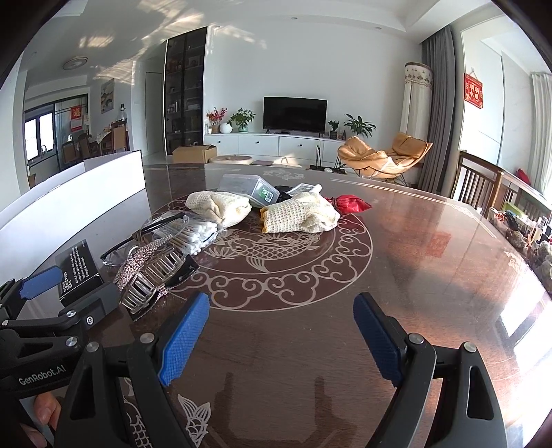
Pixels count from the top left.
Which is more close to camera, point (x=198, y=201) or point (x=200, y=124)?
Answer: Point (x=198, y=201)
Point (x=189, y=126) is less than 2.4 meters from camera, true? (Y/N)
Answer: N
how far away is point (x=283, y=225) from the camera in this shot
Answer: 0.29 meters
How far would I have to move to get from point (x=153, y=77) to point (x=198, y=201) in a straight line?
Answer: 5.16 meters
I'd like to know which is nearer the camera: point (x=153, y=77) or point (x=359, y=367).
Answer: Point (x=359, y=367)
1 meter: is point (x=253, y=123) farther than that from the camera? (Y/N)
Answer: Y
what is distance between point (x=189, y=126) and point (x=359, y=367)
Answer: 3.66 meters
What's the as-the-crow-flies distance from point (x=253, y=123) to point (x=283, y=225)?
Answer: 3.01 meters
